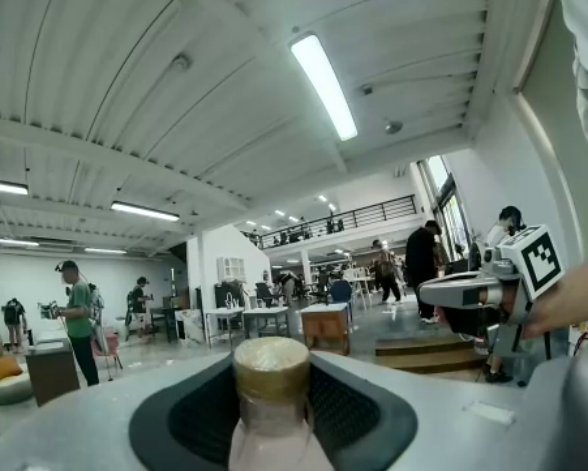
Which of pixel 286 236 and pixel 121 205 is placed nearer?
pixel 121 205

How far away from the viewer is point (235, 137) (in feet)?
7.05

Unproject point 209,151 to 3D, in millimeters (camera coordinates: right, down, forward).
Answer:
(-1029, -1071, 2262)

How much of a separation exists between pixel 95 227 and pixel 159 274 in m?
2.51

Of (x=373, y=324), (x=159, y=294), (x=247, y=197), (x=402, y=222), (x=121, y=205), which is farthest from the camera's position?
(x=402, y=222)

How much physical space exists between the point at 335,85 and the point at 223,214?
337.3cm

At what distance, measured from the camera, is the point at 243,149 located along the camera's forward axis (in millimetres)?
2382

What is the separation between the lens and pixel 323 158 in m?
2.90

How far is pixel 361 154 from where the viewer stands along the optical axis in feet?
9.78

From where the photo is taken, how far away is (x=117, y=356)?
2185 millimetres

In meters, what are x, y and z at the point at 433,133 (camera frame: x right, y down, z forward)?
(2.061, -1.519, 2.524)

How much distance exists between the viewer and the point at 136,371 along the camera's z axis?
204.3cm

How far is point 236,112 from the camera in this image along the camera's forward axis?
5.878 feet

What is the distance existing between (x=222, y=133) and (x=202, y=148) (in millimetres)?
344

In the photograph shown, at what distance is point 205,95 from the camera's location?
4.921ft

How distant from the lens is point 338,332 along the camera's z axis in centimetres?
255.6

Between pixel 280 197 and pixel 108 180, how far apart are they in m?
2.81

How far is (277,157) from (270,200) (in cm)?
107.7

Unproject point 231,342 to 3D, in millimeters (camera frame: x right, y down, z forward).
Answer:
(-1193, 2087, 3363)

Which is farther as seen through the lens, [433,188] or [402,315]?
[433,188]

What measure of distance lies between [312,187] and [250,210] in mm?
1275

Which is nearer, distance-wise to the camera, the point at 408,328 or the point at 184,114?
the point at 184,114

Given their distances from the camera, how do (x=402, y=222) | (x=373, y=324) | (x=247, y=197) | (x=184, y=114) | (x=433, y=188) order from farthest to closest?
(x=402, y=222) → (x=433, y=188) → (x=247, y=197) → (x=373, y=324) → (x=184, y=114)
